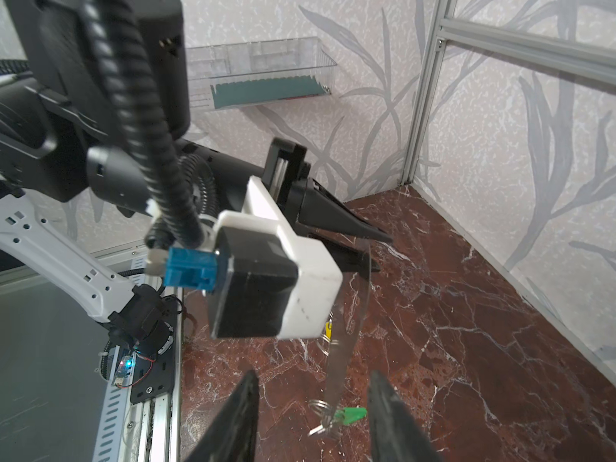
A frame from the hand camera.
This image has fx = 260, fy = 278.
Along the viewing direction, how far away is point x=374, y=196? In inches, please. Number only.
32.0
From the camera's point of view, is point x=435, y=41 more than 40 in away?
no
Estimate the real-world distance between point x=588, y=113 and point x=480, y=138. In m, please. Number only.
0.199
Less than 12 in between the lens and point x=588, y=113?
no
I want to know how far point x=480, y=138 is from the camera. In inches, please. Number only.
23.8
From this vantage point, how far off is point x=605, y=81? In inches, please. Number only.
15.3
